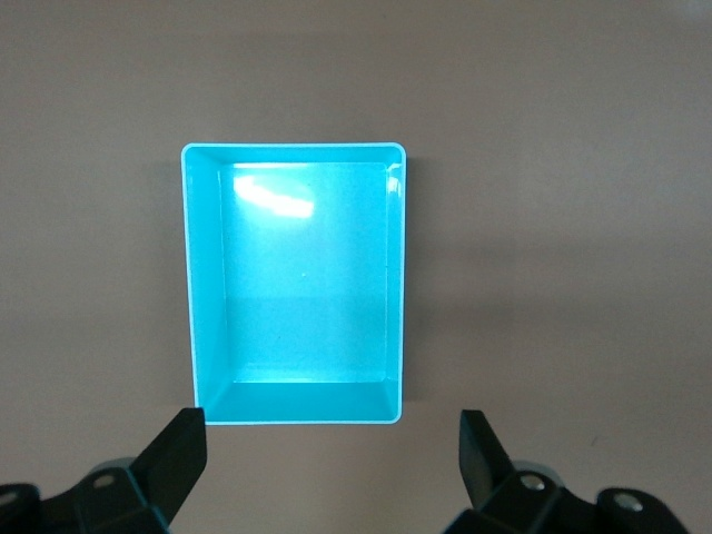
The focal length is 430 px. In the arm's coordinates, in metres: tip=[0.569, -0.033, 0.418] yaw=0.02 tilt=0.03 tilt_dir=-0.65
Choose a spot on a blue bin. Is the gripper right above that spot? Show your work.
Blue bin: pixel (294, 283)
Going straight down, the gripper lands at: (346, 285)
Error right in the image ≈ -0.070 m
Error up in the image ≈ 0.005 m
Image right, in the arm's axes = (cos(yaw), sin(yaw)) = (cos(0.02), sin(0.02)) = (1.000, 0.020)
Image up, in the arm's axes = (-sin(yaw), cos(yaw)) = (-0.020, 1.000)
Move = error right × image right + error up × image up = -0.070 × (1.000, 0.020) + 0.005 × (-0.020, 1.000) = (-0.070, 0.004) m
New position = tip + move = (0.569, -0.033) + (-0.070, 0.004) = (0.499, -0.029) m
Distance to move = √((-0.070)² + 0.004²) = 0.070 m
Lined up (within 0.02 m)? 0.070 ≥ 0.02, so no
